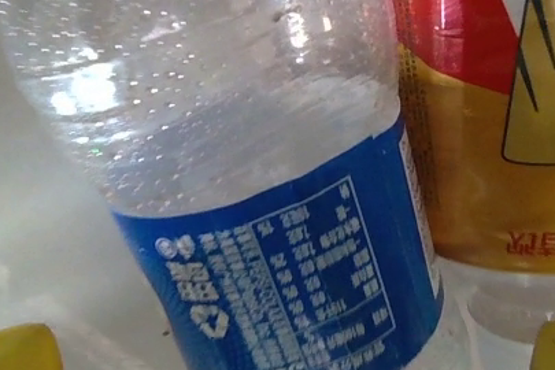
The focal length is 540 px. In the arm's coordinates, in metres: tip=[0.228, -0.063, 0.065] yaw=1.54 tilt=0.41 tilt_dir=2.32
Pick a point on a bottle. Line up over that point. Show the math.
Bottle: at (198, 28)
Going straight down, the gripper lands at: (294, 350)
Error right in the picture ≈ -0.016 m
Error up in the picture ≈ 0.055 m
Picture right, in the arm's axes = (cos(yaw), sin(yaw)) = (cos(1.54), sin(1.54)) = (0.031, 1.000)
Picture up, in the arm's axes = (-sin(yaw), cos(yaw)) = (-1.000, 0.031)
Move = error right × picture right + error up × picture up = -0.016 × (0.031, 1.000) + 0.055 × (-1.000, 0.031) = (-0.055, -0.014) m
Goal = tip + move = (0.228, -0.063) + (-0.055, -0.014) = (0.173, -0.077) m
Length of the move = √((-0.055)² + (-0.014)²) = 0.057 m
Lined up to begin with (within 0.02 m)? 0.057 ≥ 0.02, so no
